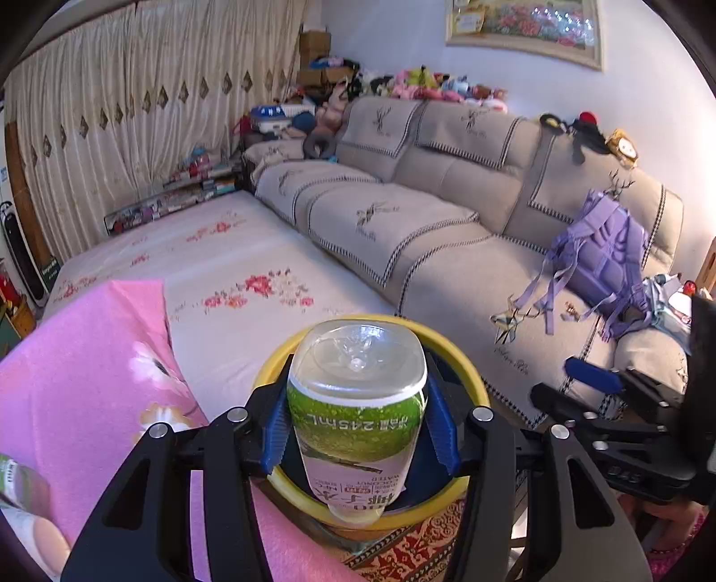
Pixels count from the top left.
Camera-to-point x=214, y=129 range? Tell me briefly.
Around 192.0 cm.

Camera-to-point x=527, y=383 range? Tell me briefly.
Around 57.5 cm.

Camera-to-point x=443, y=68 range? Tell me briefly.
Around 121.8 cm.

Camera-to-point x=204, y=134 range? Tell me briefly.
Around 189.8 cm.

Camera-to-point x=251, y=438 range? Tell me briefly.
Around 6.8 cm.

